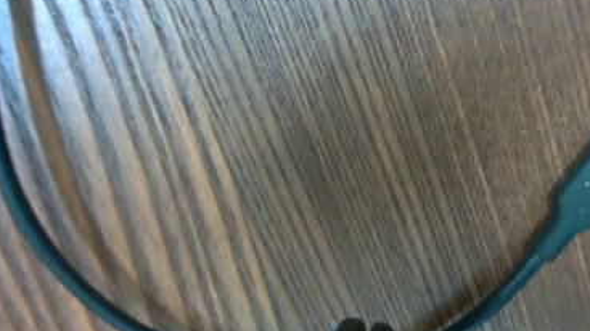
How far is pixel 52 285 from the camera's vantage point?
0.137m

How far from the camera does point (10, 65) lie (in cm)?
12.2

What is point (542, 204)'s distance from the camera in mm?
115

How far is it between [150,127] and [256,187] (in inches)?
1.06

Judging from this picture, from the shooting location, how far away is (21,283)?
0.138m

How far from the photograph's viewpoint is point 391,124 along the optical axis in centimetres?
11.5

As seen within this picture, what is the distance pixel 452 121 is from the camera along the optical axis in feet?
0.370

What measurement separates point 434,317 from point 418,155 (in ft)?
0.139

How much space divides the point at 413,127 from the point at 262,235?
0.144 ft

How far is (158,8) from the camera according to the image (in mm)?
114

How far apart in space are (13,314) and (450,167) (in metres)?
0.114

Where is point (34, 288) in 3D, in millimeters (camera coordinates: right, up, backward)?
(-63, -30, -138)

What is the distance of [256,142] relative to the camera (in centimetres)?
12.0

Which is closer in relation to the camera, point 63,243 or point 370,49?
point 370,49

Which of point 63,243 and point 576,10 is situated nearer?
point 576,10

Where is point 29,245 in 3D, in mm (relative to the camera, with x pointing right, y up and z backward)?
(-61, -18, -130)

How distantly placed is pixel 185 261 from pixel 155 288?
0.011 m

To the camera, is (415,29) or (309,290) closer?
(415,29)

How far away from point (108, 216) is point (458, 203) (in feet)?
0.270

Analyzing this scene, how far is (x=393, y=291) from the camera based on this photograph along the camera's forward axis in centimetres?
12.6

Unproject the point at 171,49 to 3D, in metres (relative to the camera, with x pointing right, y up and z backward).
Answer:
(-0.026, 0.025, -0.116)
